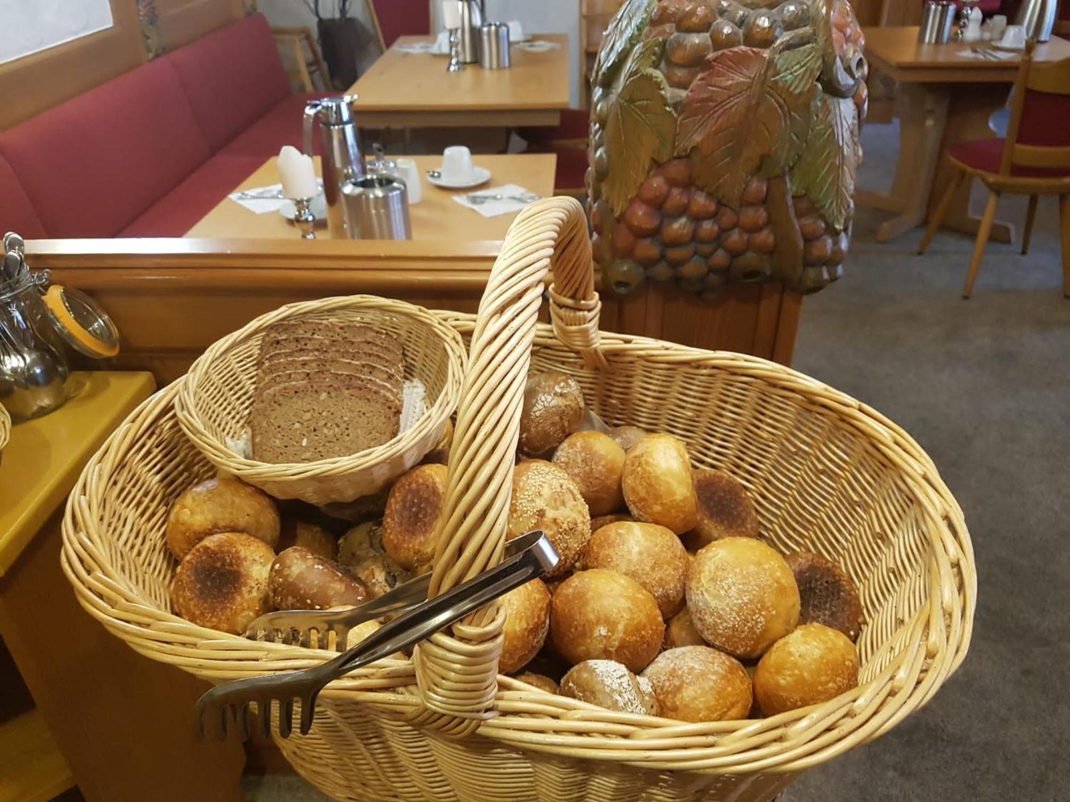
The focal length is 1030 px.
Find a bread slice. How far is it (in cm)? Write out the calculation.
Pixel: (320, 421)
Opposite edges: (250, 428), (398, 414)
Size in pixels = √((398 − 250)² + (428 − 414)²) = 149 px
Physical size ≈ 13.4 cm
Depth = focal length × physical size ÷ size in pixels = 1030 × 13.4 ÷ 149 = 92.6 cm
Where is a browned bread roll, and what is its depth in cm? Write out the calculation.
Pixel: (741, 595)
Opposite edges: (715, 540), (767, 648)
Size in pixels = √((767 − 715)² + (648 − 540)²) = 120 px
Physical size ≈ 9.2 cm
Depth = focal length × physical size ÷ size in pixels = 1030 × 9.2 ÷ 120 = 79.0 cm
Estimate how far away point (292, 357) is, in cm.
95.9
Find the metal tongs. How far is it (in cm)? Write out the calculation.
Pixel: (370, 649)
Opposite edges: (200, 732), (553, 549)
Size in pixels = √((553 − 200)² + (732 − 549)²) = 398 px
Physical size ≈ 24.3 cm
Depth = focal length × physical size ÷ size in pixels = 1030 × 24.3 ÷ 398 = 62.9 cm
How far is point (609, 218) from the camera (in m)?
1.002
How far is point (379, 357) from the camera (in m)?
0.971
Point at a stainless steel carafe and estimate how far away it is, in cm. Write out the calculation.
Pixel: (335, 153)
Opposite edges: (331, 97), (340, 238)
Size in pixels = √((340 − 331)² + (238 − 97)²) = 141 px
Physical size ≈ 21.3 cm
Depth = focal length × physical size ÷ size in pixels = 1030 × 21.3 ÷ 141 = 155.6 cm
